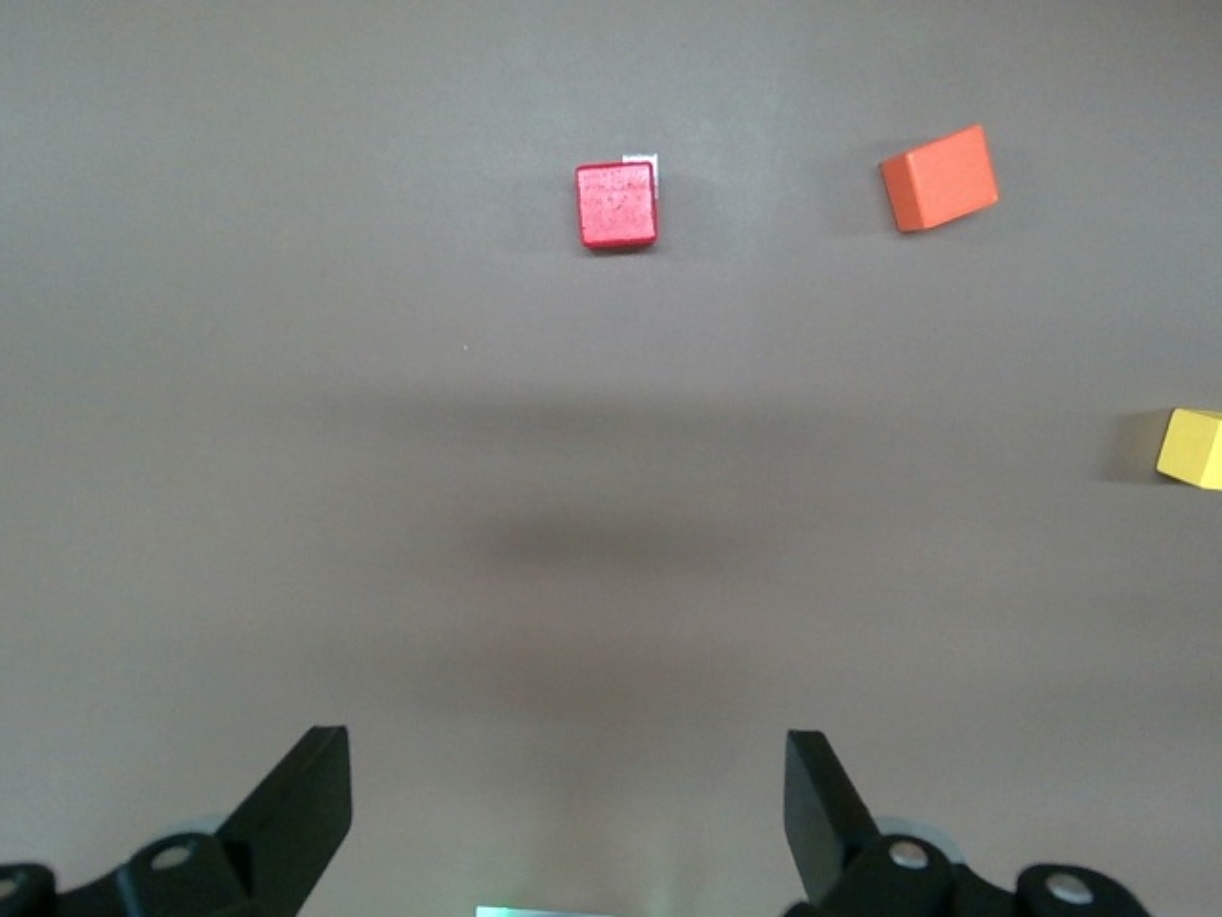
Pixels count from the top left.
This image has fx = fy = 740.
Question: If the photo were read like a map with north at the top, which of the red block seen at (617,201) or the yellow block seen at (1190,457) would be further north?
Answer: the red block

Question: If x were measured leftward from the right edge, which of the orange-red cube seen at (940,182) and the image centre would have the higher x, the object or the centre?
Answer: the centre

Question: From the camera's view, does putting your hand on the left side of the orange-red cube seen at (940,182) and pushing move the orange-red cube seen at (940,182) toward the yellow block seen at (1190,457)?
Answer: yes

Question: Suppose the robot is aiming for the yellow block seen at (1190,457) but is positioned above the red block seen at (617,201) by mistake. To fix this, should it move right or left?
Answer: right

